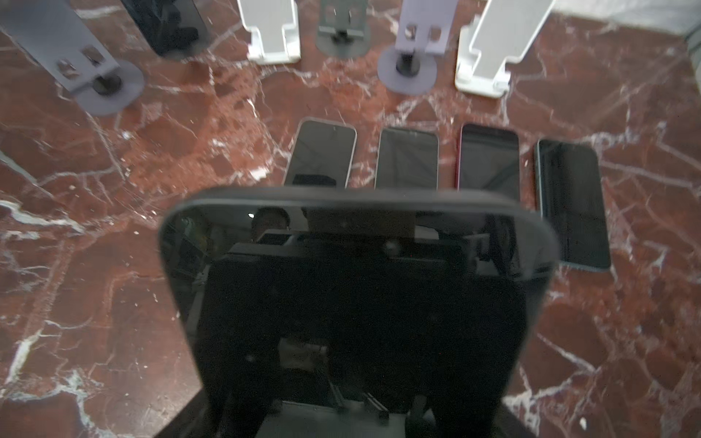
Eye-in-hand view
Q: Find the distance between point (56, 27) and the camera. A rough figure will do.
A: about 25 centimeters
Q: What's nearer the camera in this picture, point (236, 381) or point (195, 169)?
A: point (236, 381)
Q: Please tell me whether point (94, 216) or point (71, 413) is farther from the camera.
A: point (94, 216)
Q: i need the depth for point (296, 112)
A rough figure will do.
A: about 32 centimeters
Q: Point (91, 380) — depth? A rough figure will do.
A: about 22 centimeters
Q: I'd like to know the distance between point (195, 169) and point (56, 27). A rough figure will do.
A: about 18 centimeters
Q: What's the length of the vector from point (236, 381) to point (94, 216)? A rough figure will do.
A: about 33 centimeters
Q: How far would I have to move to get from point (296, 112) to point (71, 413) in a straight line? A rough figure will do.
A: about 36 centimeters
